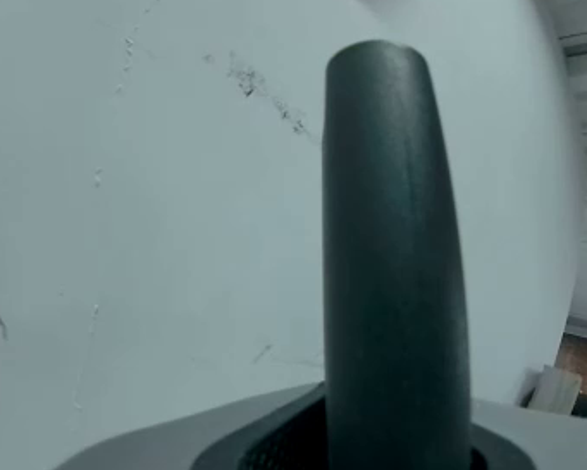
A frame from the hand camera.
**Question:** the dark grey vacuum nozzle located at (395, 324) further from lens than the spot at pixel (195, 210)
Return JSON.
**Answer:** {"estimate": false}

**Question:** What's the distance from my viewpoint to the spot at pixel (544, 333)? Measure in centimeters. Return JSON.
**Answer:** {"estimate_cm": 66.0}

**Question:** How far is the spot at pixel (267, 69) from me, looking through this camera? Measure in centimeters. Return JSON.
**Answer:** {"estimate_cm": 16.5}

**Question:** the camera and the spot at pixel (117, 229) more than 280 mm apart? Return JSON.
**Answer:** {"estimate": false}

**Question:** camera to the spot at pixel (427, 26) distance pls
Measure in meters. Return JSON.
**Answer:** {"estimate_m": 0.233}

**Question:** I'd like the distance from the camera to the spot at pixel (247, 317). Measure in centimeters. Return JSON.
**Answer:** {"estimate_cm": 16.9}

